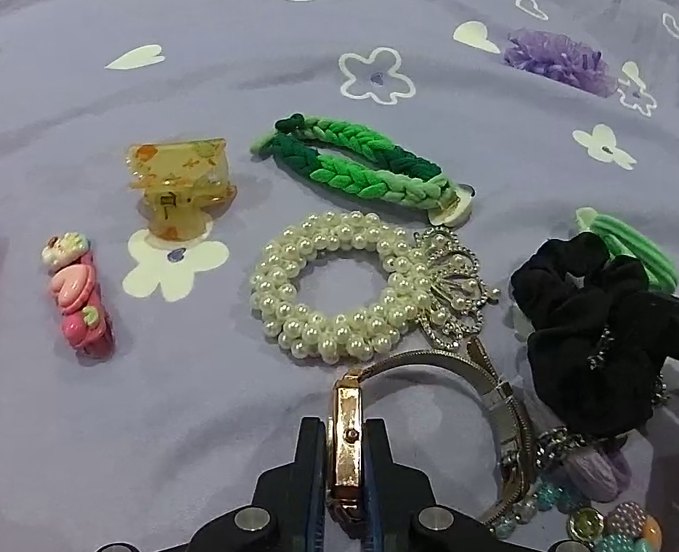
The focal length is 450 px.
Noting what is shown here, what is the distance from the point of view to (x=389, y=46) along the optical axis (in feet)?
0.777

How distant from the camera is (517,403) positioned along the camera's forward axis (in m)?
0.129

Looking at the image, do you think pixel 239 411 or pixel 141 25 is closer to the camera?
pixel 239 411

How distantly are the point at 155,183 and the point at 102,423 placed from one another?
89 millimetres

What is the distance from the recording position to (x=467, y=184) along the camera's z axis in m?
0.196

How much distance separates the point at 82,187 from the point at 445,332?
6.66 inches

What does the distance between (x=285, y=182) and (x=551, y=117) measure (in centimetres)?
17.2

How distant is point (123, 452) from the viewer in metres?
0.117

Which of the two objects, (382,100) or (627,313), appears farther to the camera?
(382,100)

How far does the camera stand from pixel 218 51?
0.238m

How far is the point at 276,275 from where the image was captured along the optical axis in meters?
0.146

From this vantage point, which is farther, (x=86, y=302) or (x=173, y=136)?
(x=173, y=136)

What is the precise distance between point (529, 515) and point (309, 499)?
0.077 m

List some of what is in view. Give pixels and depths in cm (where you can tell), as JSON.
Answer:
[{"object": "metal band", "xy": [496, 400]}, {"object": "crown charm", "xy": [339, 294], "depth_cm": 15.5}, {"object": "rose-gold watch", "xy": [348, 447], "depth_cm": 10.5}, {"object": "pink clip", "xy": [81, 294], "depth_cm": 14.0}, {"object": "green braided band", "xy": [361, 168]}]

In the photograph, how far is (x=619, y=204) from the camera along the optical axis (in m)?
0.198

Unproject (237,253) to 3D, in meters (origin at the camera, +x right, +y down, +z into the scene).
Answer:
(-0.038, -0.009, 0.164)

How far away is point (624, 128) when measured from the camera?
0.246m

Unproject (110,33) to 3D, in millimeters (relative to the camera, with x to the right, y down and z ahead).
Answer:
(-154, -170, 245)
